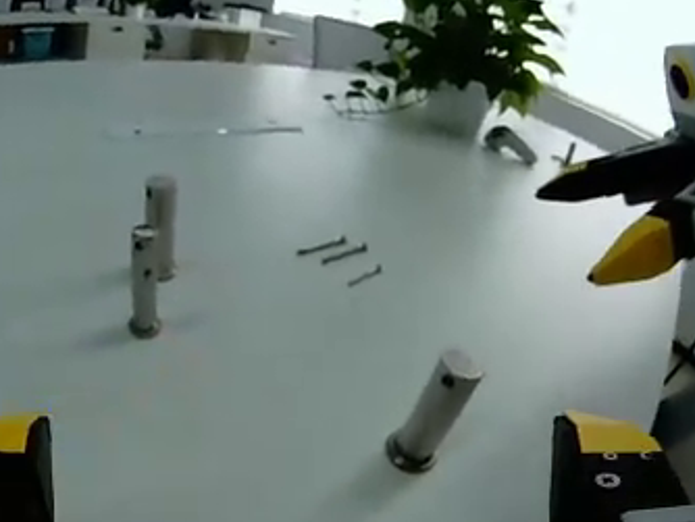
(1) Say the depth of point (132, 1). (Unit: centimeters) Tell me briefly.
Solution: It's about 259.4 centimeters away.
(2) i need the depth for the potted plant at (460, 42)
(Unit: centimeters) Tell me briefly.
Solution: It's about 80.9 centimeters away.
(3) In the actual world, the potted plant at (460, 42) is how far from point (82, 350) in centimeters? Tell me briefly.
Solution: Looks like 87.6 centimeters.
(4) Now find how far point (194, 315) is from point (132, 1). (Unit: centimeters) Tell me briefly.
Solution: Around 342.8 centimeters, point to point.
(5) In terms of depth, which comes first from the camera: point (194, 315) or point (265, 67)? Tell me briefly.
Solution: Looks like point (194, 315).
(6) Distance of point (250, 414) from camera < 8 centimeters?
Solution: No.
